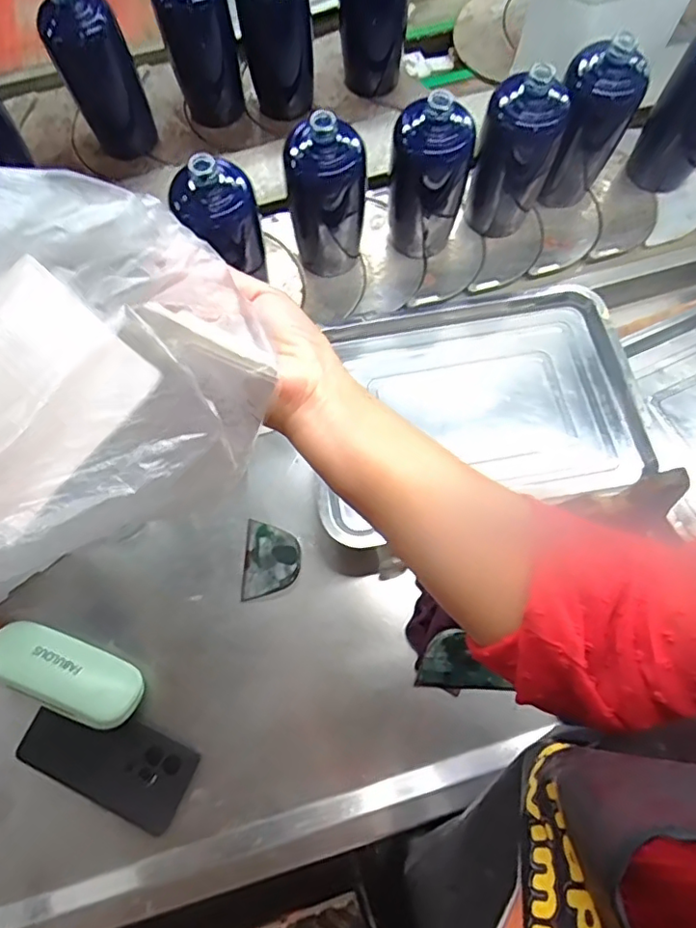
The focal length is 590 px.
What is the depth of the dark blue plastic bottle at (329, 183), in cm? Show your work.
Edge pixels: (322, 109), (322, 278)
Physical size across the line of sight ≈ 18.3 cm
Apparent size = 278 - 109 = 169 px
Distance from the camera = focal length · physical size / apparent size = 590 · 18.3 / 169 = 63.9 cm
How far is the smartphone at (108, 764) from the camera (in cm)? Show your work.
Edge pixels: (35, 717), (183, 797)
Physical size across the line of sight ≈ 16.1 cm
Apparent size = √((183 - 35)² + (797 - 717)²) = 168 px
Distance from the camera = focal length · physical size / apparent size = 590 · 16.1 / 168 = 56.5 cm
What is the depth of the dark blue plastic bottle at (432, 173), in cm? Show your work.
Edge pixels: (437, 90), (426, 258)
Physical size across the line of sight ≈ 18.4 cm
Apparent size = √((437 - 426)² + (258 - 90)²) = 168 px
Distance from the camera = focal length · physical size / apparent size = 590 · 18.4 / 168 = 64.6 cm
